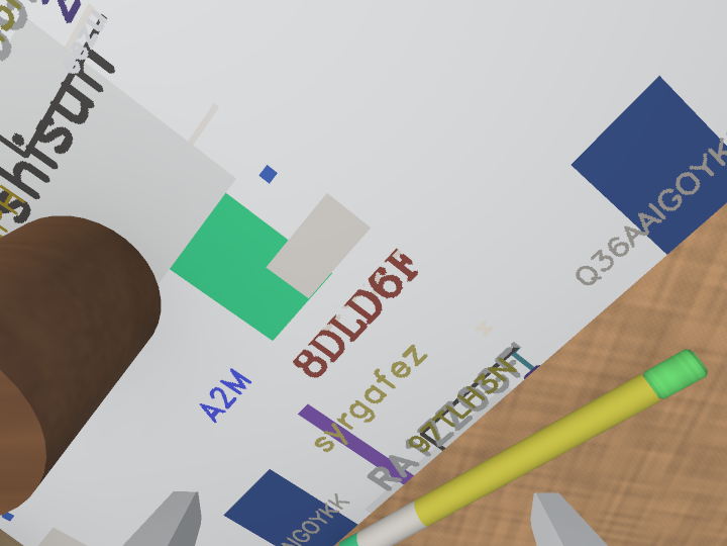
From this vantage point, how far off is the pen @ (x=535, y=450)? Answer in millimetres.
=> 161
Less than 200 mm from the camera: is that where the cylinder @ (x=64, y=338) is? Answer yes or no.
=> yes
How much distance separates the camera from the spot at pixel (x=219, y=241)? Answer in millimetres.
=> 146
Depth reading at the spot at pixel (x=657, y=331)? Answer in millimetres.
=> 155
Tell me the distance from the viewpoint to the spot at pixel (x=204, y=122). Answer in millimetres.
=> 134
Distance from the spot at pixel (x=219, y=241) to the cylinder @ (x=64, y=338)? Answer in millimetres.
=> 47
